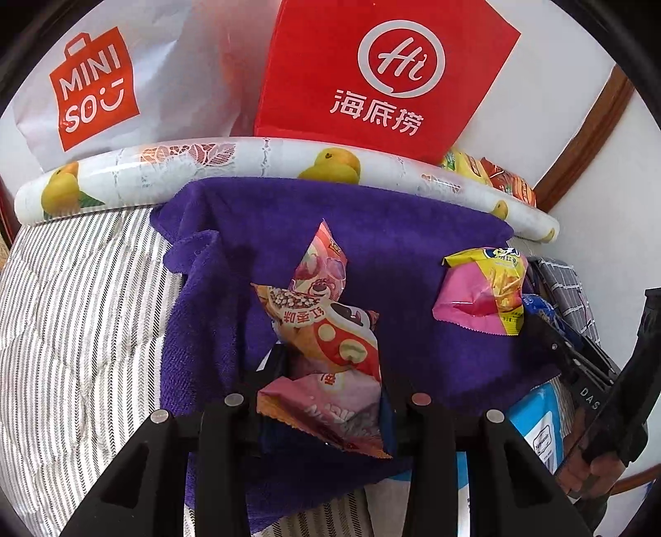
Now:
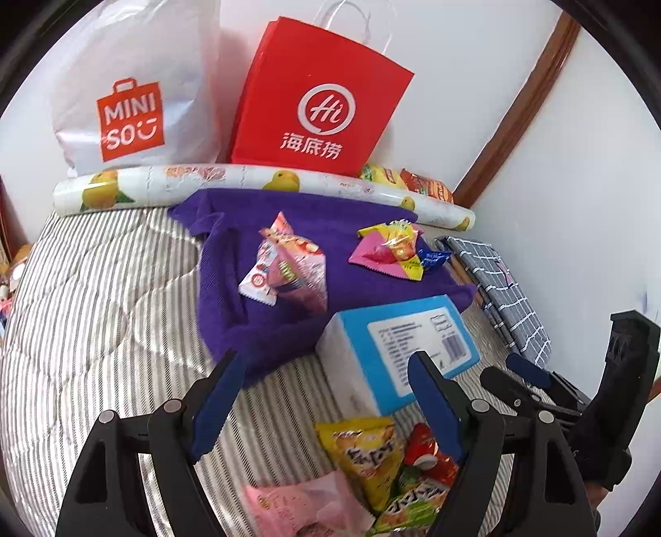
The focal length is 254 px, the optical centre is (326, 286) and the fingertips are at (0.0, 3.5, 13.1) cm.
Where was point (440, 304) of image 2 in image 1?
[546, 406]
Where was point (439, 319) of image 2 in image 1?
[542, 435]
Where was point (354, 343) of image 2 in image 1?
out of view
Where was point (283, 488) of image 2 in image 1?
out of view
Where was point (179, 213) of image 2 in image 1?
[163, 220]
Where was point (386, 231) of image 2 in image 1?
[489, 266]
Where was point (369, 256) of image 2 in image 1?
[463, 307]
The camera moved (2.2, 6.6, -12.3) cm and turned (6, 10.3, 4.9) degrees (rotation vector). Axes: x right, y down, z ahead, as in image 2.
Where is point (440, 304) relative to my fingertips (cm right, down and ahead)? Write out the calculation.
Match in image 1: (546, 406)
Lens distortion: too large to triangulate
Depth by eye ≈ 25.6 cm
Right of the camera ≈ 12.4 cm
Down from the camera ≈ 2.0 cm
Offset = (right, down, depth) − fingertips = (12.4, 2.0, 25.6) − (0.0, 3.5, 13.1) = (12.4, -1.5, 12.5) cm
If I closed now, would that point be between the fingertips? no
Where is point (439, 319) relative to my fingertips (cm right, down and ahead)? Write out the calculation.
Match in image 1: (542, 435)
Lens distortion: too large to triangulate
Depth by eye ≈ 23.8 cm
Right of the camera ≈ 11.5 cm
Down from the camera ≈ 3.3 cm
Offset = (right, down, depth) − fingertips = (11.5, 3.3, 23.8) − (0.0, 3.5, 13.1) = (11.5, -0.2, 10.7) cm
If I closed now, would that point be between the fingertips? no
